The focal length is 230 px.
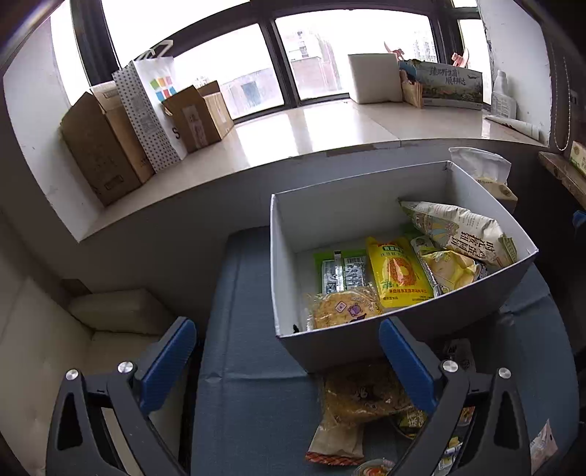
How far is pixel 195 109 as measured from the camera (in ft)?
1.76

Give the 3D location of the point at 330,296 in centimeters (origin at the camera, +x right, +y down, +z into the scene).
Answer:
(5.0, 5.1, 26.5)

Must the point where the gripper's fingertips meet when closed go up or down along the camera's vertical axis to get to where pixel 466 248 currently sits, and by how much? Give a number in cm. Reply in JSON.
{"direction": "up", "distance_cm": 4.1}

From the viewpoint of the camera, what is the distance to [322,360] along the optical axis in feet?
0.67

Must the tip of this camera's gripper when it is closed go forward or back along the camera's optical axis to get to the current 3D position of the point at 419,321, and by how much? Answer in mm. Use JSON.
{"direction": "forward", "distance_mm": 35}

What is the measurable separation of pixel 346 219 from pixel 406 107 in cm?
49.4

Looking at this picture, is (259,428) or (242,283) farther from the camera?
(242,283)

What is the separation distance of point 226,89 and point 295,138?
1.816ft

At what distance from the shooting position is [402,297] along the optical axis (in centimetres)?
24.8

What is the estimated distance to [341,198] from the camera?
31.0 centimetres

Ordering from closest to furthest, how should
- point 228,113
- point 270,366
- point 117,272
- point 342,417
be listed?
point 342,417, point 270,366, point 117,272, point 228,113

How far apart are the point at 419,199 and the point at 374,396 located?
292 mm

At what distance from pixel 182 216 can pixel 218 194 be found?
103 millimetres

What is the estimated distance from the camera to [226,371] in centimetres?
26.7

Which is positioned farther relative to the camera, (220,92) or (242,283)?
(220,92)

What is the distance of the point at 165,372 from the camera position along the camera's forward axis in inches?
2.84

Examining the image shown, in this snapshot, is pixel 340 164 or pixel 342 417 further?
pixel 340 164

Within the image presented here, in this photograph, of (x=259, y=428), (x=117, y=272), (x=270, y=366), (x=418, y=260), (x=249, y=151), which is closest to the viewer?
(x=259, y=428)

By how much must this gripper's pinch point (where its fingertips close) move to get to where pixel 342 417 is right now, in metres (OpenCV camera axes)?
(0.050, 0.118, 0.035)

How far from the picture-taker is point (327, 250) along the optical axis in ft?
1.17

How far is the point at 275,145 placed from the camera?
1.431ft

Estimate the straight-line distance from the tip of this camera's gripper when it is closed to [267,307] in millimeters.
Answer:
202

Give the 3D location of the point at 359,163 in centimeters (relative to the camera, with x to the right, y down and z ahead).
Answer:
(12.5, -16.0, 36.6)

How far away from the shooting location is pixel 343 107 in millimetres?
584

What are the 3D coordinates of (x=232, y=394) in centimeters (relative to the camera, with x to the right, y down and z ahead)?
(-7.2, 18.1, 24.2)

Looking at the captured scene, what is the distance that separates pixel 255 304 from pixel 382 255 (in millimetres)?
200

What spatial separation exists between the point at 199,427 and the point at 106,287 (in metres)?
0.74
